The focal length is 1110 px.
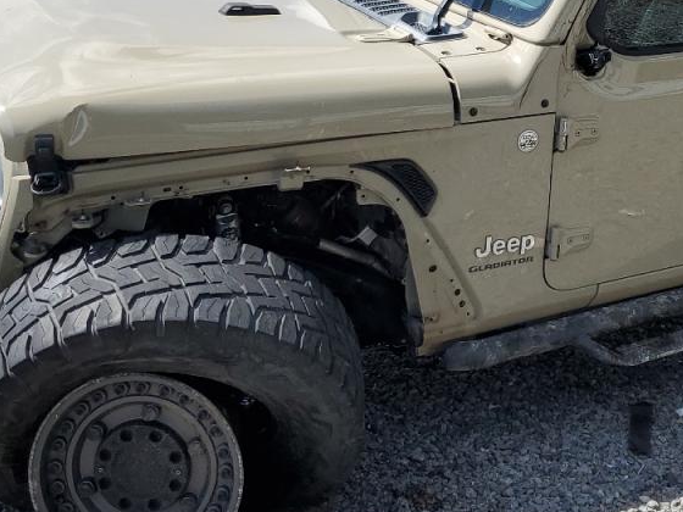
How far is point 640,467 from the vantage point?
360 cm

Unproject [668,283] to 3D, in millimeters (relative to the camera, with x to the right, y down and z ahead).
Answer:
(1116, 100, 3710)

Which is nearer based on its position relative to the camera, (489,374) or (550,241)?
(550,241)

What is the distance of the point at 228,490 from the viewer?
3.11 metres

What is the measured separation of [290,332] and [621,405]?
158 centimetres

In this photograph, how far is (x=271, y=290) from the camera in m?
2.96

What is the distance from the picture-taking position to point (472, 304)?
10.9 feet

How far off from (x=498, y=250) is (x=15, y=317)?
4.33 ft

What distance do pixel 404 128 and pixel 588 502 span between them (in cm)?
132

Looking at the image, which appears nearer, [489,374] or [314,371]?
[314,371]

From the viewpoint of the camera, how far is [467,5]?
11.2 ft

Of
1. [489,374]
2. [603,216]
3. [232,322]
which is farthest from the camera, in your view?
[489,374]

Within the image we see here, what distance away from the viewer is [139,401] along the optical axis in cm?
300

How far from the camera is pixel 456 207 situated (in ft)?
10.4

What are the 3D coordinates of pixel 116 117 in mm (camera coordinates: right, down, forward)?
(-526, -331, 2702)

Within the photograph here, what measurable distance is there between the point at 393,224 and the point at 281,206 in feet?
1.10

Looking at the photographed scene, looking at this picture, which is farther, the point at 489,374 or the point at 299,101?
the point at 489,374

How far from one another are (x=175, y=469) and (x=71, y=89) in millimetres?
1042

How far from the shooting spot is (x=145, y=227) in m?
3.21

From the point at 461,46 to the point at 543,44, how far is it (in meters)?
0.24

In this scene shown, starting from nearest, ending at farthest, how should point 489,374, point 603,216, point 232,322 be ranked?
point 232,322 → point 603,216 → point 489,374

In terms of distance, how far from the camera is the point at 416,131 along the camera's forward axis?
3.01 m

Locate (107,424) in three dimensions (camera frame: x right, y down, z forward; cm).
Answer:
(-59, 42, 303)
